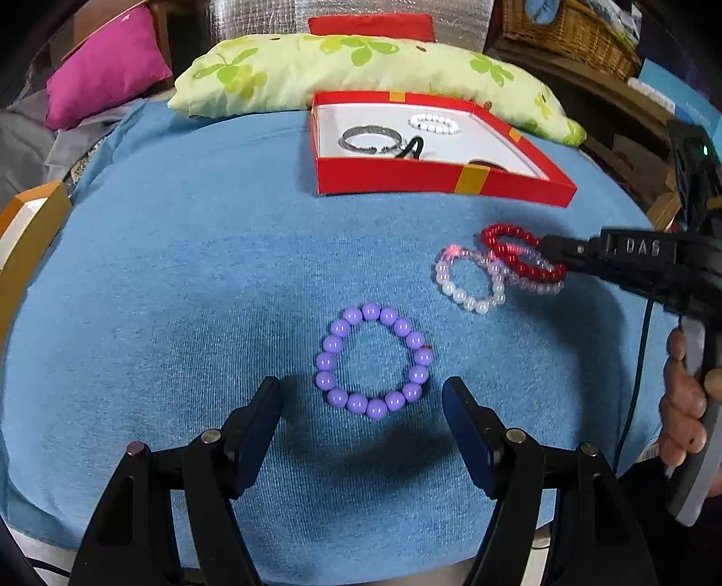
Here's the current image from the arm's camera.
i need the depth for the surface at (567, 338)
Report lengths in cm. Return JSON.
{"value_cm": 13.9}
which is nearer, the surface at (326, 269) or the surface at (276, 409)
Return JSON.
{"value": "surface at (276, 409)"}
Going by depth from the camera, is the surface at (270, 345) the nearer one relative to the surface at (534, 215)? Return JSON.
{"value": true}
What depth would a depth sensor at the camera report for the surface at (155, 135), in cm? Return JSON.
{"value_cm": 31.4}
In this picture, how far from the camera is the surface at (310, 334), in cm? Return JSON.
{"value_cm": 13.4}
